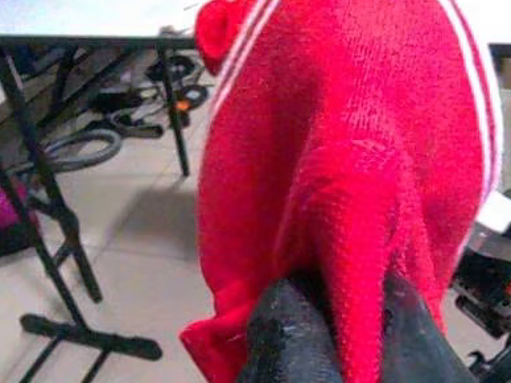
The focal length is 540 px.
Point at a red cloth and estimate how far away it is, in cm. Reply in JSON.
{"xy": [351, 156], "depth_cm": 8.0}
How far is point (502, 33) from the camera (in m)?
0.705
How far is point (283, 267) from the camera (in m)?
0.092
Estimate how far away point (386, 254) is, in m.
0.074
